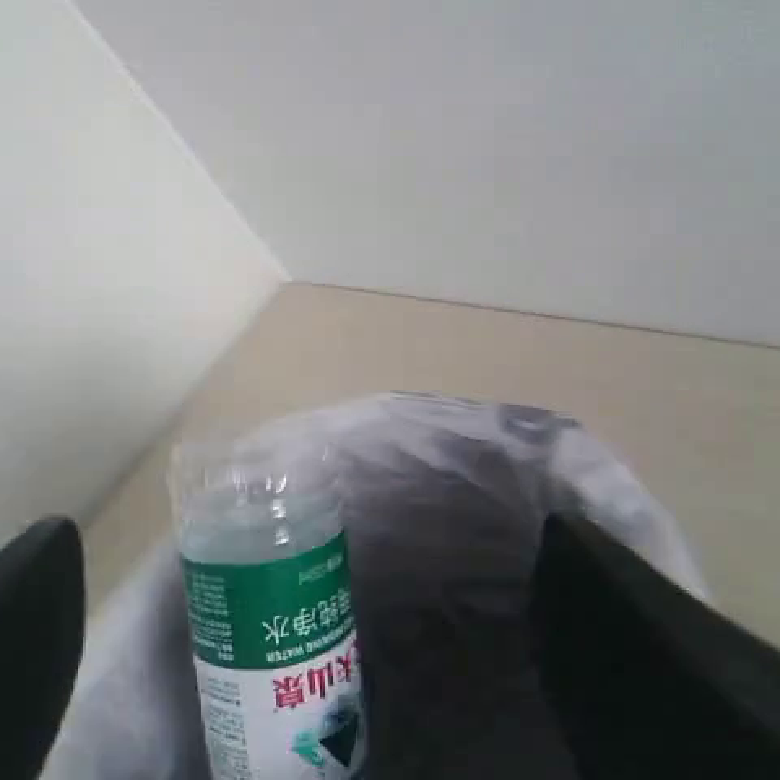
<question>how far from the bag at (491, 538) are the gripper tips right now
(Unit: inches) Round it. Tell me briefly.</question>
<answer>Looks like 10in.</answer>
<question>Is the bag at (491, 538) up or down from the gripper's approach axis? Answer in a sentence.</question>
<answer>Move down.</answer>
